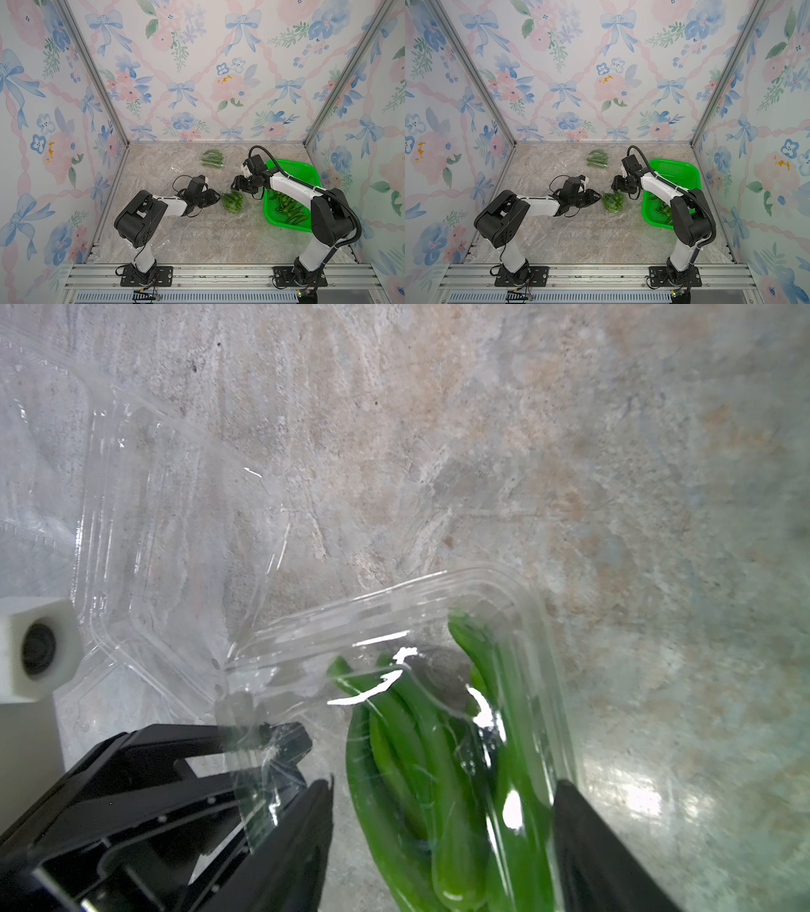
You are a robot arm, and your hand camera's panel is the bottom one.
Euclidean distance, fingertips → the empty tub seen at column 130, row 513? 12.9 in
